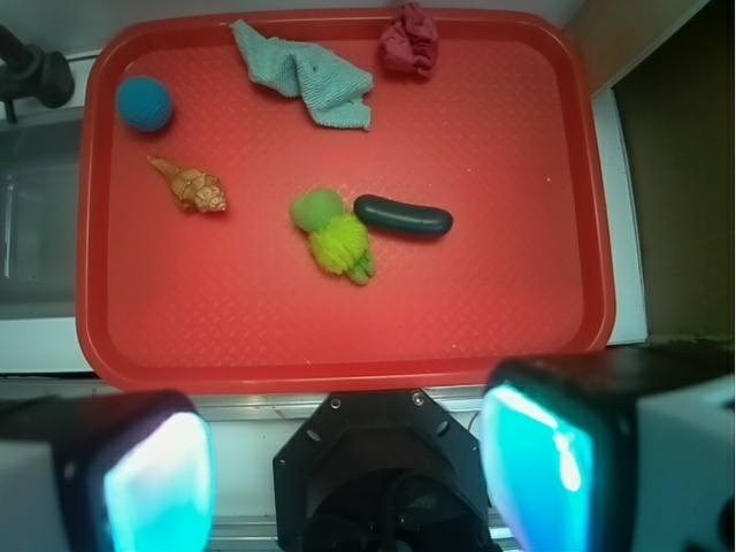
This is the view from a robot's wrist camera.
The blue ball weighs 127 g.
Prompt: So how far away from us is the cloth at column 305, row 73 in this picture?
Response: 28.3 cm

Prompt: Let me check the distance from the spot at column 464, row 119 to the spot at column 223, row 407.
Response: 30.3 cm

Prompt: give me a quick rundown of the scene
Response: A red tray with a textured base sits in front of the gripper, with a few small items spread over it. There's a blue textured ball, a brown spiral shell, a teal cloth, a crumpled dark pink cloth, a dark green cucumber-like object and a fuzzy lime green toy. Two gripper fingers with glowing cyan faces show at the bottom of the view.

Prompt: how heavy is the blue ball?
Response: The blue ball weighs 127 g.

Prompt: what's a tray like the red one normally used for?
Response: It's normally used for carrying food and drinks.

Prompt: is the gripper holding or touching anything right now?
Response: No, the fingers are open and nothing is between them.

